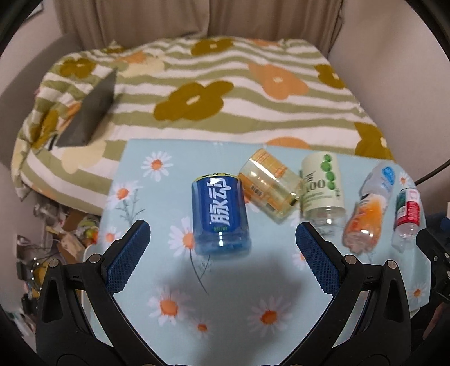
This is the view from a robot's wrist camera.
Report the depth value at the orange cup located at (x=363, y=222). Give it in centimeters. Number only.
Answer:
18.0
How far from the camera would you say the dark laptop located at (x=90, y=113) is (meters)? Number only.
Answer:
0.463
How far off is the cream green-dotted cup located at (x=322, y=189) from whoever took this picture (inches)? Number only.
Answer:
7.6
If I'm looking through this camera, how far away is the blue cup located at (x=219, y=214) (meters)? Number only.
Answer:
0.174
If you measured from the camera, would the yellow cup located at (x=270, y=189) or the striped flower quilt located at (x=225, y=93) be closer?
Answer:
yellow cup
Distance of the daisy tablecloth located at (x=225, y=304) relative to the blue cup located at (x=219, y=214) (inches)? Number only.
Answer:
5.0
